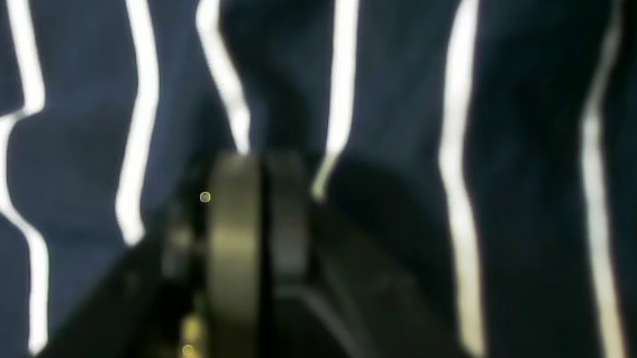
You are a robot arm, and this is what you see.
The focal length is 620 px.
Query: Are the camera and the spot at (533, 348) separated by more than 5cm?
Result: yes
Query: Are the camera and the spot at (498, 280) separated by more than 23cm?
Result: no
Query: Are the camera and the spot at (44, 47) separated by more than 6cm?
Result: yes
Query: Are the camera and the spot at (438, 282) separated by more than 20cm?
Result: no
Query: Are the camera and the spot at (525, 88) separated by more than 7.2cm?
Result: yes
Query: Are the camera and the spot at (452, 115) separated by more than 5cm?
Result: yes
